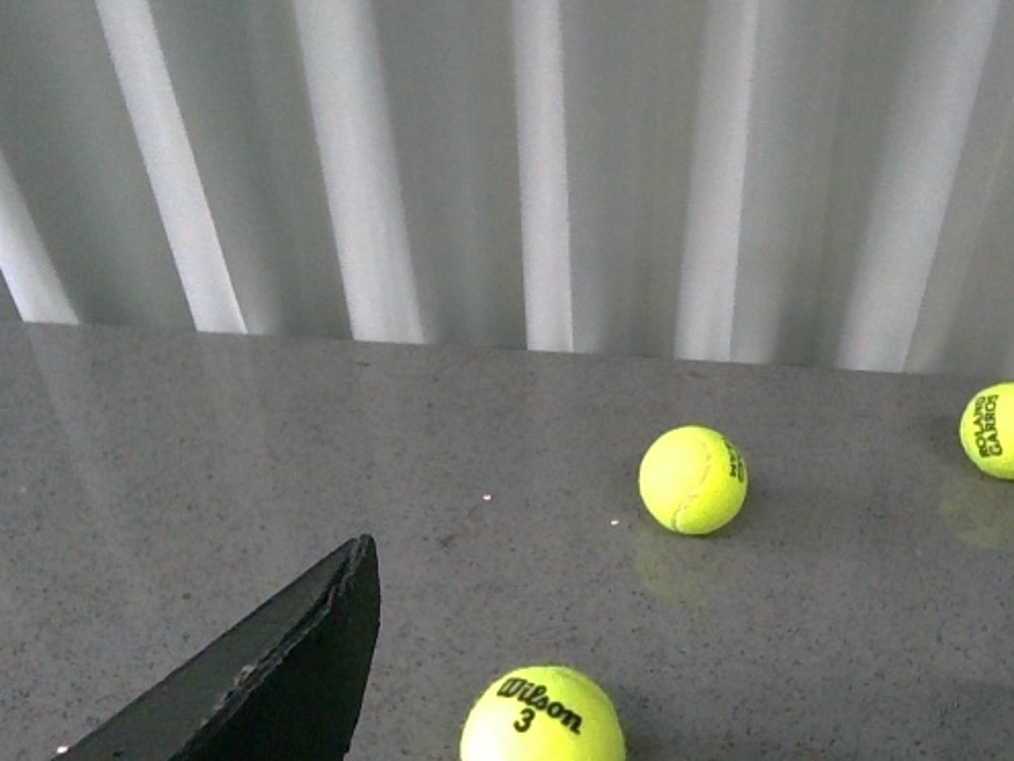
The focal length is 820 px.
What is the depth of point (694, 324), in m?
0.711
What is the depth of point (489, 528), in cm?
52.0
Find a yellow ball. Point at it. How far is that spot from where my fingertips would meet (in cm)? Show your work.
Where the fingertips would meet: at (702, 572), depth ≈ 10.2 cm
Yellow ball: at (542, 747), depth ≈ 32.4 cm
Forward = object depth - fingertip depth = 32.4 - 10.2 = 22.2 cm
Right of the fingertips ≈ -4.4 cm
Down from the fingertips ≈ 11.7 cm
Total distance = √(forward² + right² + down²) = √(22.2² + (-4.4)² + 11.7²) = 25.5 cm
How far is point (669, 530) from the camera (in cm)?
52.6
